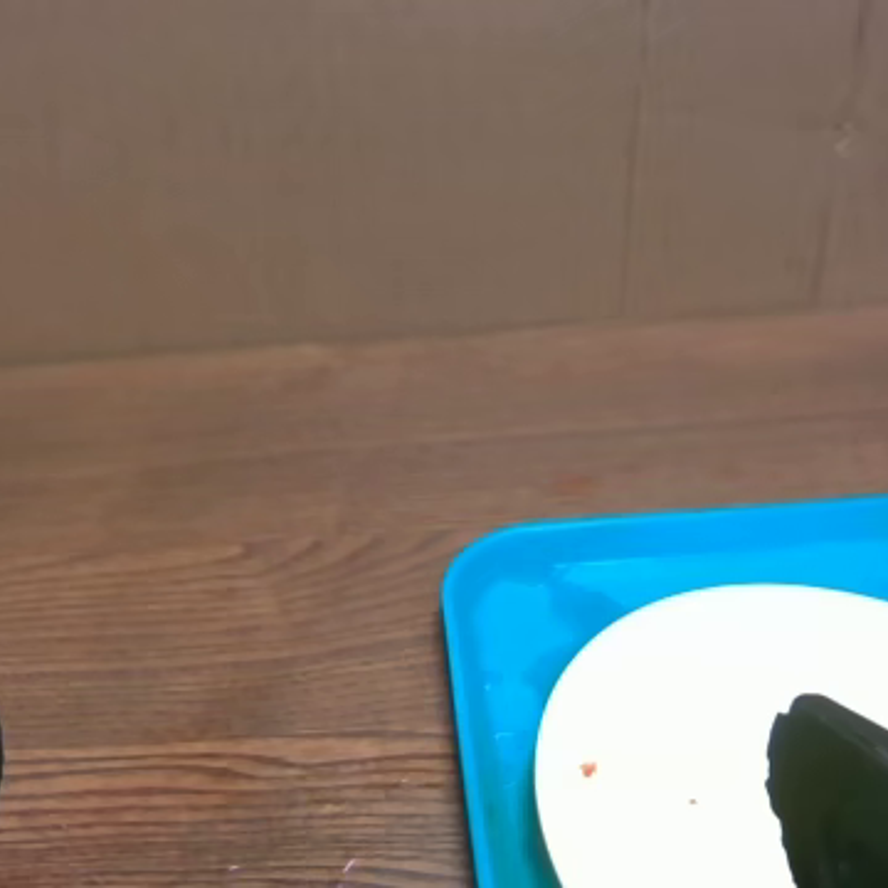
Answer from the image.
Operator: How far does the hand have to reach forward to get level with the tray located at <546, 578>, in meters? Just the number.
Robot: 0.223
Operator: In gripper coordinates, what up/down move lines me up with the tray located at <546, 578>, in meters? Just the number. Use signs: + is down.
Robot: 0.137
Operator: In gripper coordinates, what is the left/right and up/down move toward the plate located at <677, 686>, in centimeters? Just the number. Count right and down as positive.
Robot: [10.6, 13.6]
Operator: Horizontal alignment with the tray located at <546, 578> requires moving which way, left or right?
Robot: right
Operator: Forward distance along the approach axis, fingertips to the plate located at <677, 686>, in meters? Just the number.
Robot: 0.154
